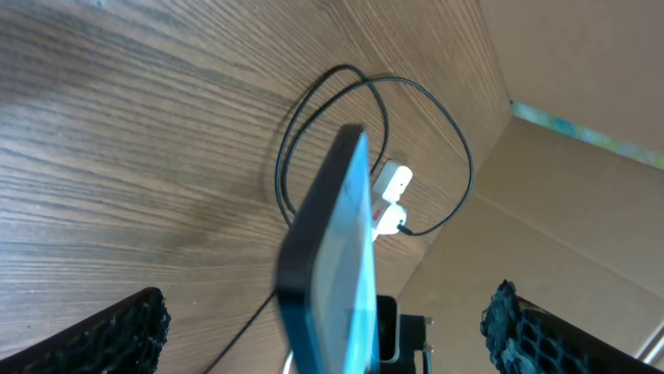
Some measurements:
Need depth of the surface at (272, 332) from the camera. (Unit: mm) Around 544 mm.
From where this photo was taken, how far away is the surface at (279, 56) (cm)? Around 31.1 cm.
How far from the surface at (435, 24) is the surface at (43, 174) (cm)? Around 44.8 cm.
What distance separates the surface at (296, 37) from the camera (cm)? Around 31.4 cm.
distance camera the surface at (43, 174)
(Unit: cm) Around 23.0 cm.
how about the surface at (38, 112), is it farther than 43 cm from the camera Nope.
